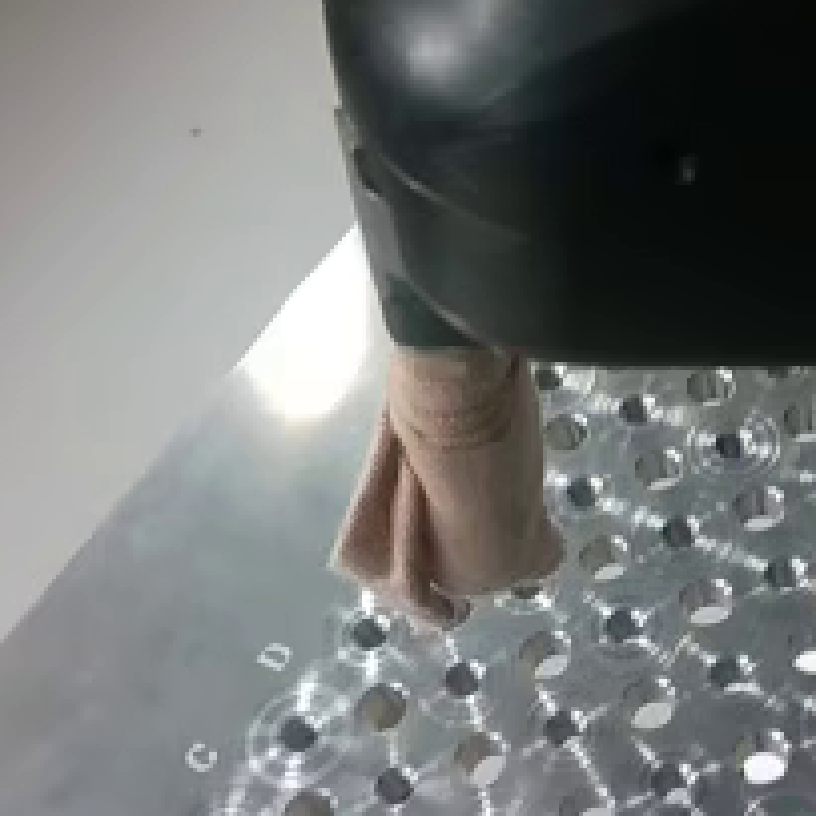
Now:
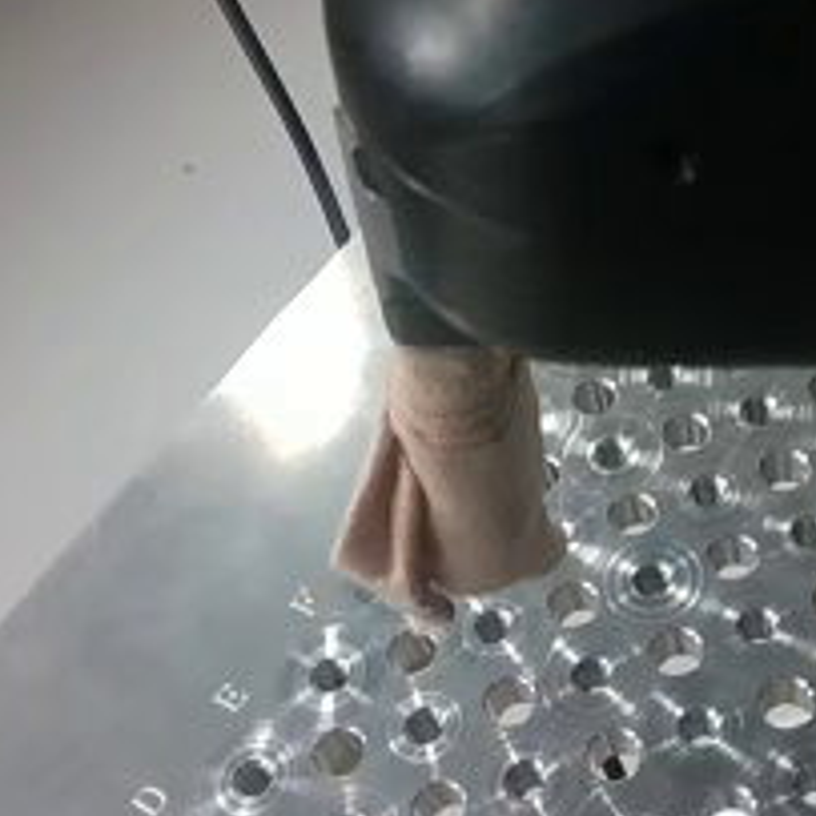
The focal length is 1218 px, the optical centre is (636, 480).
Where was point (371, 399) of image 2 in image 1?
hidden
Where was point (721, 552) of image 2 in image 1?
[747, 504]
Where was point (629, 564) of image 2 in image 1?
[656, 519]
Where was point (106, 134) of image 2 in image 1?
[107, 114]
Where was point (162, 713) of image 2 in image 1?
[208, 674]
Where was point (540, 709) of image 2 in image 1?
[576, 661]
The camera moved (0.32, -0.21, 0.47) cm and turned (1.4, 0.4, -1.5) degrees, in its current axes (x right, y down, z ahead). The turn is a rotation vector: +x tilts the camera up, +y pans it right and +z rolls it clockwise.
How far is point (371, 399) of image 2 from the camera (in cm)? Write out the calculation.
In image 1: hidden, so can't triangulate
Depth by eye ≈ 23.8 cm
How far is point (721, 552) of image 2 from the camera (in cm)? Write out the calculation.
In image 1: (747, 504)
Lens distortion: small
Without the rotation = (747, 504) rotated by (-1.4, -0.4, 1.5) degrees = (737, 537)
Disparity in x = 737 - 721 = 16 px
Pixels from centre = 737 - 636 = 101 px
Depth = (focal length · move right - pixels from centre · move ahead) / disparity = (1218 · 0.32 - 101 · 0.47) / 16 = (389.76 - 47.47) / 16 = 342.29 / 16 = 21.4 cm
